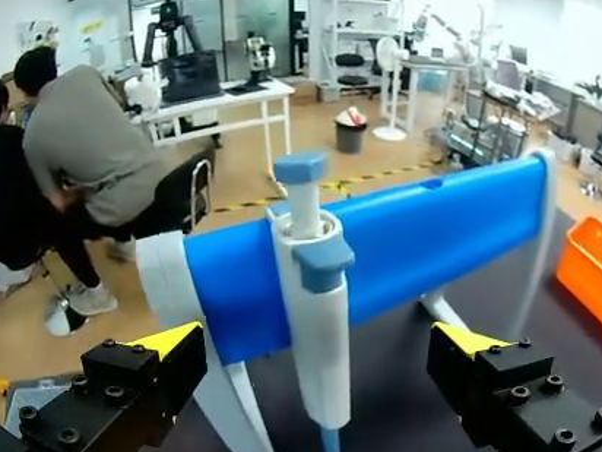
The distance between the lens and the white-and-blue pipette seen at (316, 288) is 0.11 meters.
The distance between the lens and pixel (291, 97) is 3.86 meters.
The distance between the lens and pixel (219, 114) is 3.49 meters.
